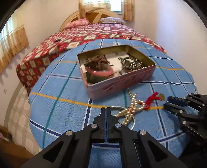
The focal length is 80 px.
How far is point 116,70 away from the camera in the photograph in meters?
0.23

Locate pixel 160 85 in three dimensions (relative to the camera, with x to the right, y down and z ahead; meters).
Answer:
(0.164, -0.010, 0.189)

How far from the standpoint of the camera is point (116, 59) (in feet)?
0.89

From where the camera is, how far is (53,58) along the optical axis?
0.49m

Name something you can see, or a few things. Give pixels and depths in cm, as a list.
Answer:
- blue checked cloth [62, 111]: 14.5 cm

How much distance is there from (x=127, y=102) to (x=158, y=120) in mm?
86

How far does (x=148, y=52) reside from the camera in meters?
0.31

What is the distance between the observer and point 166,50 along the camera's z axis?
1.10 metres

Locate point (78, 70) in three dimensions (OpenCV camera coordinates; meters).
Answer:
(-0.083, -0.059, 0.238)

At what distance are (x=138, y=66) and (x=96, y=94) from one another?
0.15 metres

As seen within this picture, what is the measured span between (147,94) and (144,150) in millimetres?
155

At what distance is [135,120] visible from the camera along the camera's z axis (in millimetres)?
140

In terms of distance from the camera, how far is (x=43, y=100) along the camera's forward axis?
15.3 centimetres

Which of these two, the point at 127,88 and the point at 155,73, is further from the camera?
the point at 155,73

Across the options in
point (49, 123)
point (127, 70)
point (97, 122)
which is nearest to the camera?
point (97, 122)

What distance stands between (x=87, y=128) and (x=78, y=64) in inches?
6.30

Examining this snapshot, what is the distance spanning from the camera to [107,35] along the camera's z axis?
0.49m

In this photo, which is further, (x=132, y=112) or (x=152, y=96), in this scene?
(x=152, y=96)
